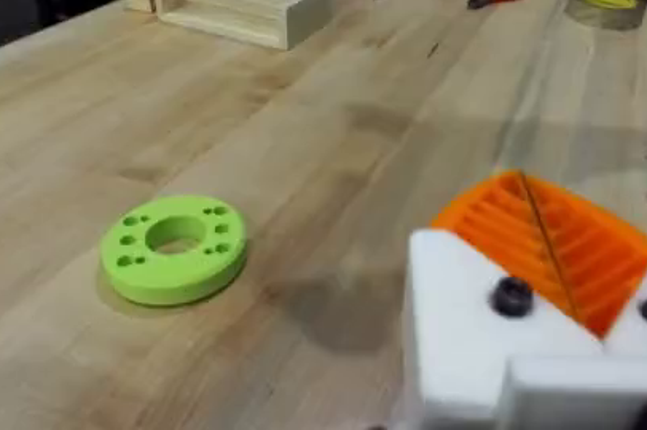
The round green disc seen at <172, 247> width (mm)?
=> I'd estimate 87 mm.
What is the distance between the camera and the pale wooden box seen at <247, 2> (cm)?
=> Roughly 67.2 cm.
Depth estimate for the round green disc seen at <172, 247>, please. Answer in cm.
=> Around 38.7 cm.
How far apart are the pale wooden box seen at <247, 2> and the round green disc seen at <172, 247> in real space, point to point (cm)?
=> Around 37.0 cm, point to point.
